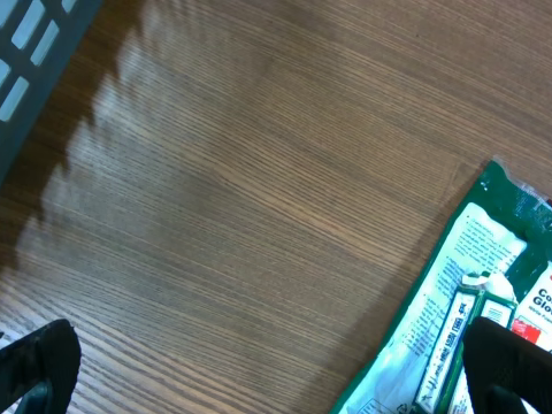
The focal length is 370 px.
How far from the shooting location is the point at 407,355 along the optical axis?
0.837 feet

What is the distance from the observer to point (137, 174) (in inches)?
10.31

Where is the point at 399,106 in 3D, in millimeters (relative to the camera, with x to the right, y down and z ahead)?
(95, -78, 288)

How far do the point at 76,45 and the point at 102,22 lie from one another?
1.02 inches

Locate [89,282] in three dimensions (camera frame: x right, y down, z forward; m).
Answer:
(-0.128, 0.051, 0.253)

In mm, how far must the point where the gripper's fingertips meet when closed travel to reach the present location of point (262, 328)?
176

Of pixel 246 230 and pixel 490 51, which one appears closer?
pixel 246 230

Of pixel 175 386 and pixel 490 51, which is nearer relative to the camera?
pixel 175 386

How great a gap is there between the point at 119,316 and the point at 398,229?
0.686 ft

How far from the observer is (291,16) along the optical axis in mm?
284

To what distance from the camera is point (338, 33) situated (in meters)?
0.29

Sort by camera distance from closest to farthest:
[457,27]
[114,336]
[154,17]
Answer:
[114,336] < [154,17] < [457,27]

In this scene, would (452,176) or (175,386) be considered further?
(452,176)

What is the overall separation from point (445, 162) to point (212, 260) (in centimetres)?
19.2

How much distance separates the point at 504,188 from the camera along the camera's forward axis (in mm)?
289

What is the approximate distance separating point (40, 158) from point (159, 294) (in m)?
0.12

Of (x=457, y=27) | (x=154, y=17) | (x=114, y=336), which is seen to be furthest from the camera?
(x=457, y=27)

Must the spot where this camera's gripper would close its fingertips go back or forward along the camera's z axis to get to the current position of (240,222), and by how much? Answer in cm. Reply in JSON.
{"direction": "forward", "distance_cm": 17.2}

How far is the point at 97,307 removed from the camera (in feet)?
0.83

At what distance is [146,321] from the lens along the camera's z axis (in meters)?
0.26

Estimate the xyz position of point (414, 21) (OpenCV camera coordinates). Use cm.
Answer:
(11.0, -14.7, 29.5)

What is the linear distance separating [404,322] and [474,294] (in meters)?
0.06

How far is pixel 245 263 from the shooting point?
0.870ft

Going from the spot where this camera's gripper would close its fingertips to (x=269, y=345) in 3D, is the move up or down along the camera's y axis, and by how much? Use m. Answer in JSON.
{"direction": "down", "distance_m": 0.064}

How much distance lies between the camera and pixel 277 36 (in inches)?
11.08

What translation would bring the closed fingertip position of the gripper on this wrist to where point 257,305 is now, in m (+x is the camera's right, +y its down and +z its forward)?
(-0.012, 0.035, 0.169)

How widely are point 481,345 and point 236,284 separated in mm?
196
